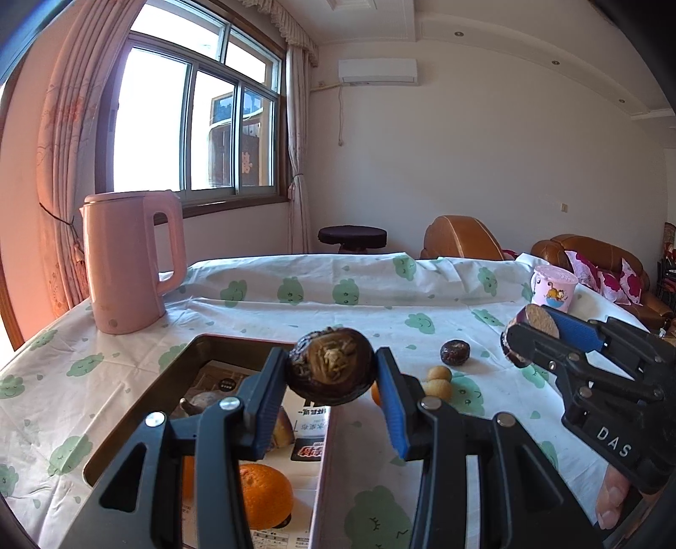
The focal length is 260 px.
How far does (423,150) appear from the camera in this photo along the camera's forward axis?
2107 millimetres

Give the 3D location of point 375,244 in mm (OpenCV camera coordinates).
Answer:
(376, -371, 2118)

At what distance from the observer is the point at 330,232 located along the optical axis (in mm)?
2148

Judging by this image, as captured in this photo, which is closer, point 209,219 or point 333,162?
point 209,219

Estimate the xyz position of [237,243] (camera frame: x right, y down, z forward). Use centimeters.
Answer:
(-64.6, -32.0, 169.5)

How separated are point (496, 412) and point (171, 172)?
161.0cm

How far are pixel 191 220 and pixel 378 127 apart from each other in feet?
6.387

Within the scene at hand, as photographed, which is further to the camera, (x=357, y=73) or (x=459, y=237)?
(x=357, y=73)

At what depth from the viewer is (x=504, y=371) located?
0.245 metres

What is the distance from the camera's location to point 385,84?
6.373ft

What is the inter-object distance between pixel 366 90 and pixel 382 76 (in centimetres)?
23.9

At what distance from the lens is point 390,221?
2.431 m

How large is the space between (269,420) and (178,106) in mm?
1683

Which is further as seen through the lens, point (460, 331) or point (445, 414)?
point (460, 331)

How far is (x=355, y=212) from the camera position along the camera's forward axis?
2.485 meters

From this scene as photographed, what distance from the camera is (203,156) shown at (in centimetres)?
136.0

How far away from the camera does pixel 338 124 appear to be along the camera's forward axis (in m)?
2.224

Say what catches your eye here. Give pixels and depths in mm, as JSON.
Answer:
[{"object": "open tin box", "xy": [237, 340], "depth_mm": 243}, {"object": "dark brown round fruit", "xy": [334, 380], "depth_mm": 100}, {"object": "orange", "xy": [264, 494], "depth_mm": 107}, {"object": "pink kettle", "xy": [131, 262], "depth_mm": 300}]
